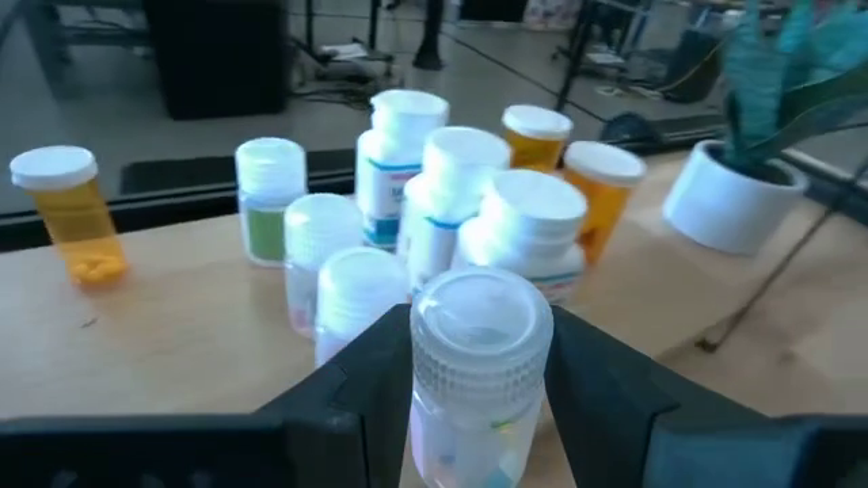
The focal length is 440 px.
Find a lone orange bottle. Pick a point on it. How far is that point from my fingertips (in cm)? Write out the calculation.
Where the fingertips would meet: pixel (478, 324), depth ≈ 11.0 cm
Lone orange bottle: pixel (67, 209), depth ≈ 18.4 cm
Ahead = object depth - fingertip depth = 18.4 - 11.0 = 7.4 cm
Right of the fingertips ≈ -16.7 cm
Down from the fingertips ≈ -3.5 cm
Distance = √(ahead² + right² + down²) = √(7.4² + (-16.7)² + (-3.5)²) = 18.6 cm
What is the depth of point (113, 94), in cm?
235.2
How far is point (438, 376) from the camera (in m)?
0.094
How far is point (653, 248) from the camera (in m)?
0.307
